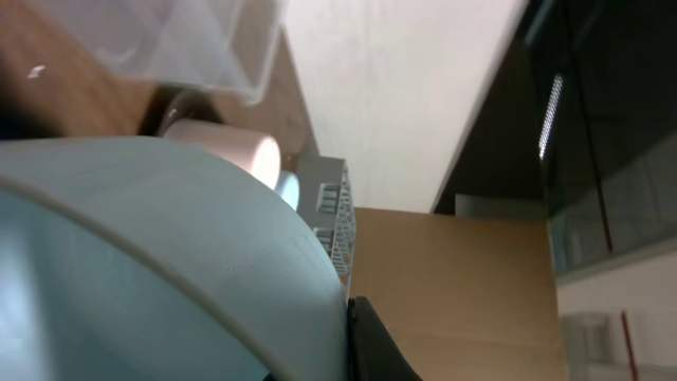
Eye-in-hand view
dist the point at (x=343, y=94) to the point at (x=463, y=209) (millimeters)?
734 millimetres.

The point at (x=436, y=232) is how far from the camera (millimeters)?
1227 millimetres.

Estimate how far from the lens the point at (x=52, y=79) is. Give it in millimeters.
191 millimetres.

Can you tell how far the point at (x=525, y=242) is from the camera (millimeters)?
1181 millimetres.

Estimate the extra distance from the camera to the point at (x=343, y=94) compared with the point at (x=182, y=180). Give it in millimeters.
633 millimetres.

At what distance from the camera does the point at (x=463, y=209) appear (millimeters)?
1236 millimetres.

